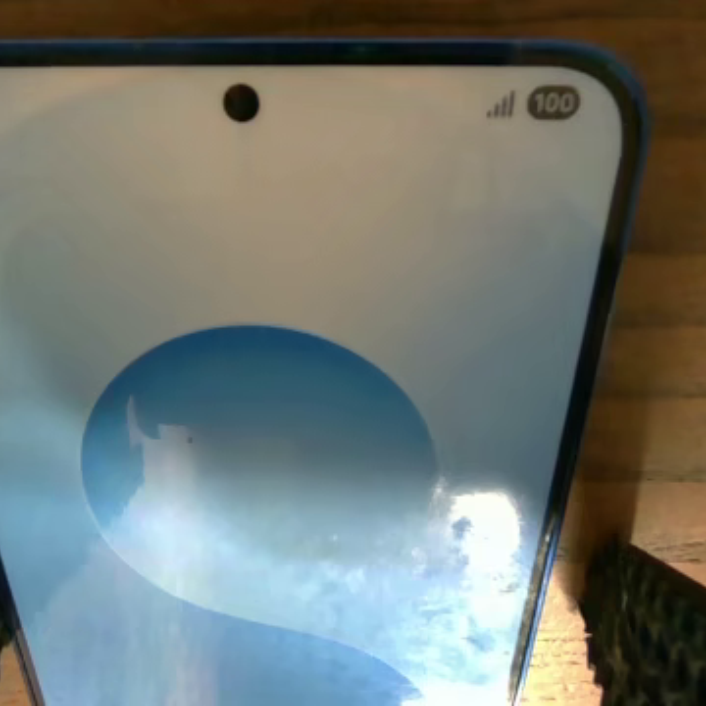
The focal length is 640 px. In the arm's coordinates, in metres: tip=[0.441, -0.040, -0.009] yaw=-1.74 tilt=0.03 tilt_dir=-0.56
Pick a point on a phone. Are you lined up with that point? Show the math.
Phone: pixel (259, 246)
Spot straight below the gripper: (300, 579)
Offset right in the image ≈ -0.005 m
Offset up in the image ≈ 0.052 m
Image right, in the arm's axes = (cos(yaw), sin(yaw)) = (cos(-1.74), sin(-1.74)) = (-0.168, -0.986)
Image up, in the arm's axes = (-sin(yaw), cos(yaw)) = (0.986, -0.168)
Move = offset right × image right + offset up × image up = -0.005 × (-0.168, -0.986) + 0.052 × (0.986, -0.168) = (0.052, -0.004) m
New position = tip + move = (0.441, -0.040) + (0.052, -0.004) = (0.493, -0.044) m
Distance to move = √(0.052² + (-0.004)²) = 0.052 m
Lined up (within 0.02 m)? 0.052 ≥ 0.02, so no
